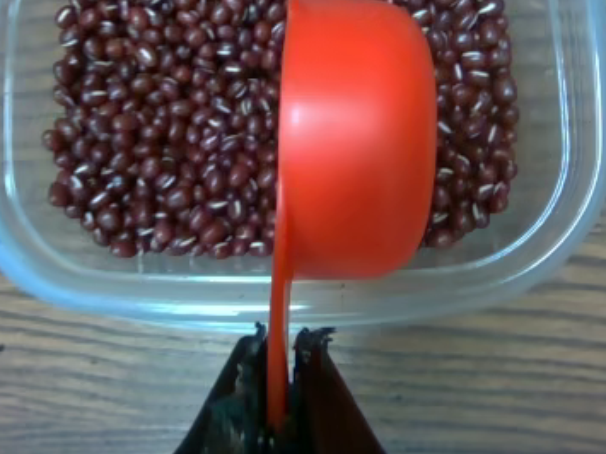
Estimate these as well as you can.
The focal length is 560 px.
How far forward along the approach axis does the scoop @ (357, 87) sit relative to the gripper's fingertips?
1.6 cm.
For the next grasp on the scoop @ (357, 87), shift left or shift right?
Right.
